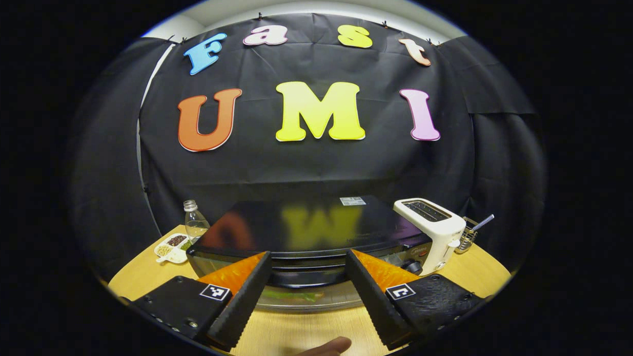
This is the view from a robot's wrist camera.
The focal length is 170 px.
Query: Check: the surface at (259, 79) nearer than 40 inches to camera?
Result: yes
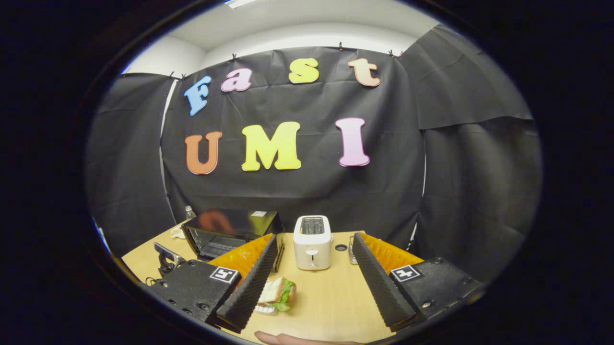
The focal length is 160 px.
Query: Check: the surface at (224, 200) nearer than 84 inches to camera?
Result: yes
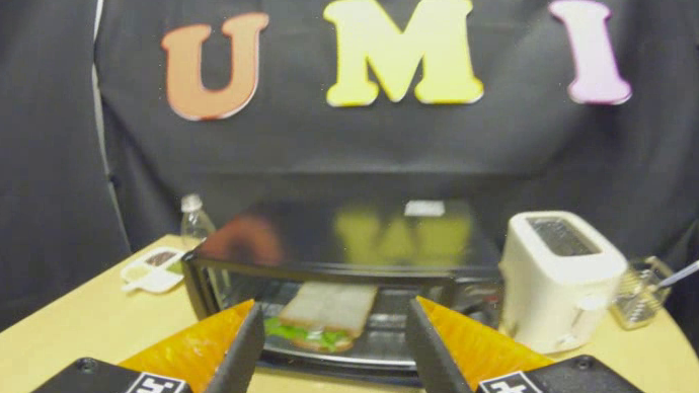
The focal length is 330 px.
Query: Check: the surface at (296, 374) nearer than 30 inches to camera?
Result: yes
